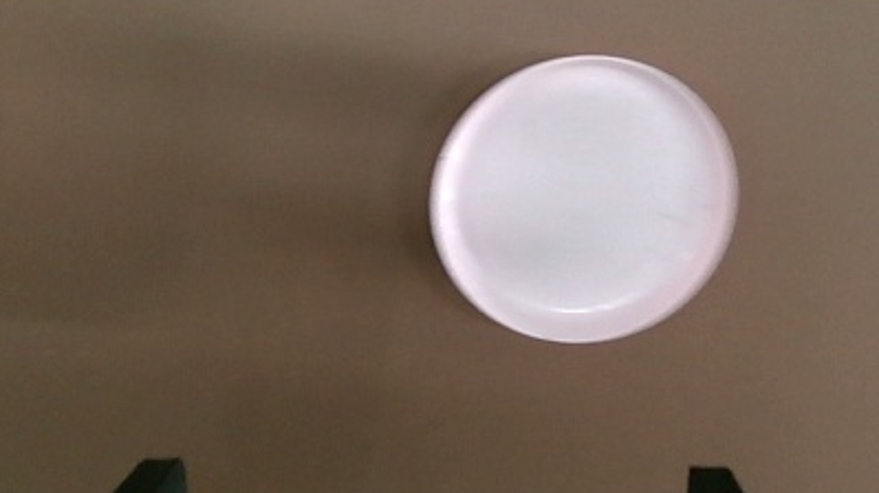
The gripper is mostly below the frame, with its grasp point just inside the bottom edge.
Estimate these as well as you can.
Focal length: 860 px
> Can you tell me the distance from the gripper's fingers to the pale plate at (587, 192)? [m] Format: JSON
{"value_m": 0.385}
